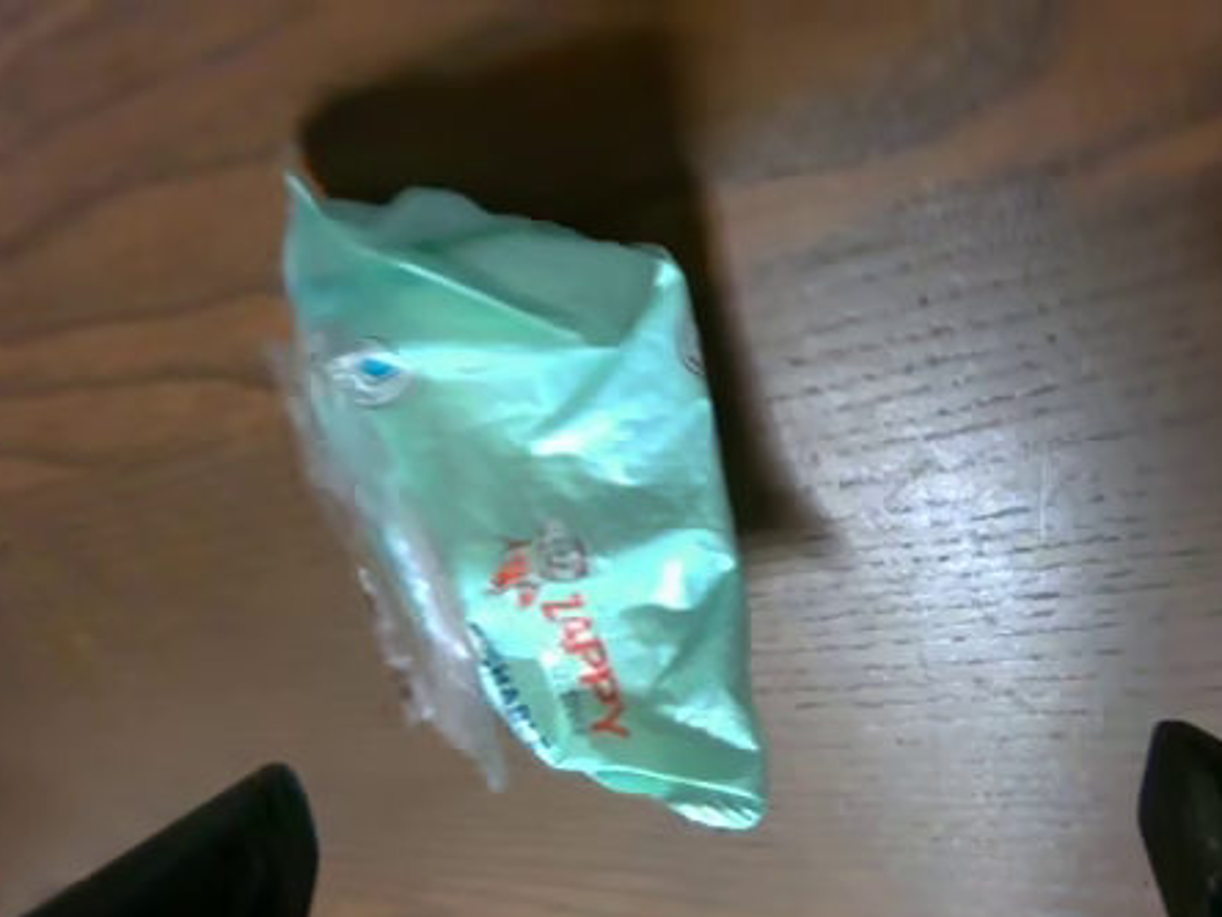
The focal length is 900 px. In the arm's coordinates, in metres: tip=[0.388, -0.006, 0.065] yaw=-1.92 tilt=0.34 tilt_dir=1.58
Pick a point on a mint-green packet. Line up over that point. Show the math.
Mint-green packet: at (502, 408)
Spot straight below the gripper: (839, 471)
Error right in the picture: about -0.047 m
Error up in the picture: about 0.020 m
Picture right, in the arm's axes = (cos(yaw), sin(yaw)) = (cos(-1.92), sin(-1.92)) = (-0.342, -0.940)
Picture up, in the arm's axes = (-sin(yaw), cos(yaw)) = (0.940, -0.342)
Move = error right * picture right + error up * picture up = -0.047 * (-0.342, -0.940) + 0.020 * (0.940, -0.342) = (0.035, 0.037) m
Goal = tip + move = (0.388, -0.006) + (0.035, 0.037) = (0.423, 0.031) m
Length of the move = sqrt(0.035^2 + 0.037^2) = 0.051 m
Lined up before moving (within 0.02 m)? 0.051 >= 0.02, so no
